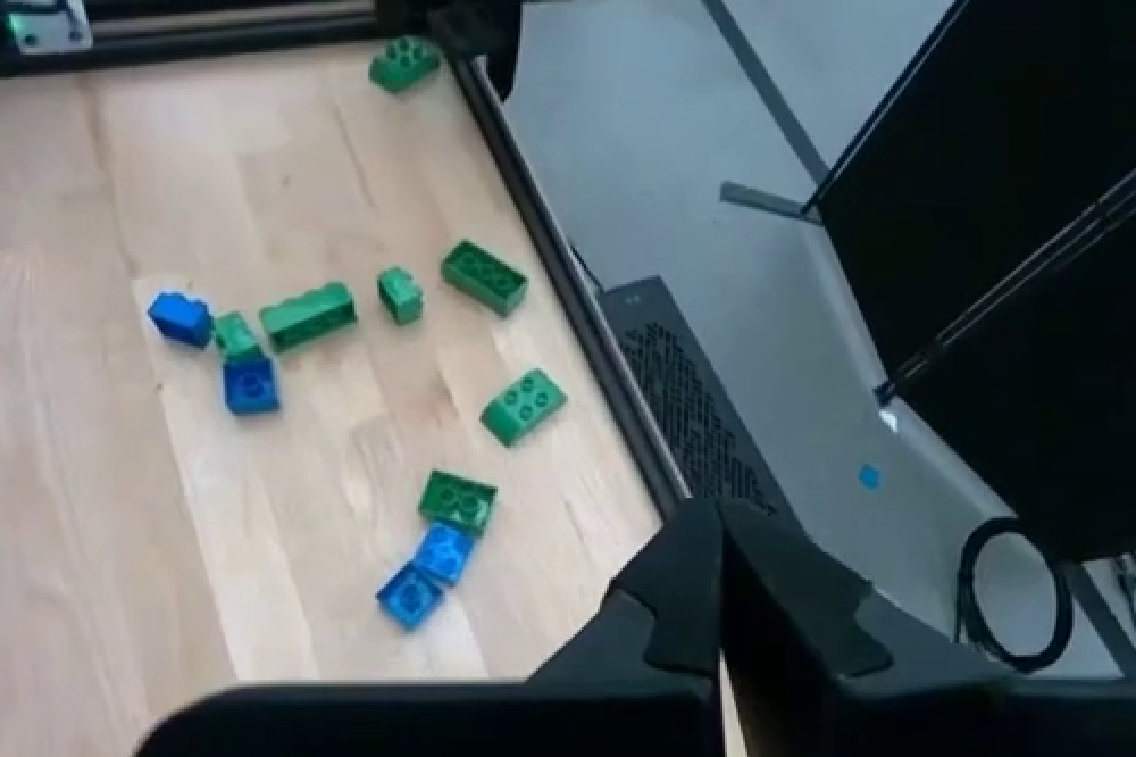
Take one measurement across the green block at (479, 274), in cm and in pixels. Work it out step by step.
Real size ≈ 6.7 cm
Endpoints: (449, 255), (518, 299)
Apparent size = √((518 - 449)² + (299 - 255)²) = 82 px
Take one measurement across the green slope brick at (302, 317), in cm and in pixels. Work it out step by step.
Real size ≈ 6.2 cm
Endpoints: (266, 332), (351, 298)
Apparent size = √((351 - 266)² + (332 - 298)²) = 92 px
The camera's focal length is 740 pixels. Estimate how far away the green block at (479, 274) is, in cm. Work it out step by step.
Depth = focal length × real size / apparent size = 740 × 6.7 / 82 = 60.5 cm
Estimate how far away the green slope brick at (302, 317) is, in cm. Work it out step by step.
Depth = focal length × real size / apparent size = 740 × 6.2 / 92 = 49.9 cm
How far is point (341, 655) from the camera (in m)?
0.47
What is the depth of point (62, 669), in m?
0.43
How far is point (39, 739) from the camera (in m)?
0.42
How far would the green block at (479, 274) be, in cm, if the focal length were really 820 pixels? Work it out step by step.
Depth = focal length × real size / apparent size = 820 × 6.7 / 82 = 67.0 cm
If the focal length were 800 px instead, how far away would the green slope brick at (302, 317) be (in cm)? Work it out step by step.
Depth = focal length × real size / apparent size = 800 × 6.2 / 92 = 53.9 cm
